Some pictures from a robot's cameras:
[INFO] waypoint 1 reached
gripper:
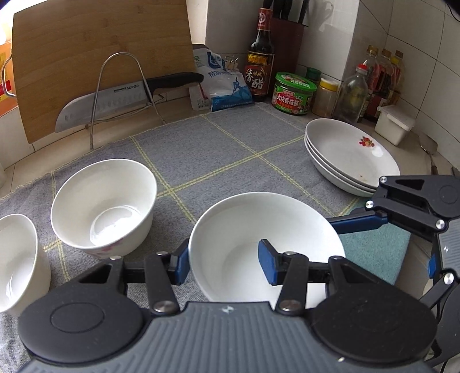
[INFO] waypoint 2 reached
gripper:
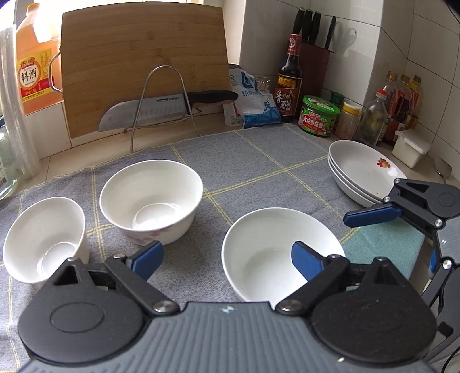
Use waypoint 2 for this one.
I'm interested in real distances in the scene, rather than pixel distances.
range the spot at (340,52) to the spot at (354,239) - 20.9 in
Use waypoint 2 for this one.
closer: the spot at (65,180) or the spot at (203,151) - the spot at (65,180)
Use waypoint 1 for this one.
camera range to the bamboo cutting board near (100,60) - 10.2 in
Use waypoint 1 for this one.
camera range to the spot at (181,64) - 14.4 in
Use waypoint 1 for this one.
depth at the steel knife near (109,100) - 11.6 in
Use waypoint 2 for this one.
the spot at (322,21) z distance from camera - 17.1 in
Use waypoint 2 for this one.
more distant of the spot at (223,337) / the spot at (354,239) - the spot at (354,239)
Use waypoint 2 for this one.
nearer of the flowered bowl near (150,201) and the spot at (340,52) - the flowered bowl near (150,201)
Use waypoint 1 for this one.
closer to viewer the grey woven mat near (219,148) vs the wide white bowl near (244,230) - the wide white bowl
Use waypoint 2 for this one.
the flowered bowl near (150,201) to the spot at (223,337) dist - 9.2 in
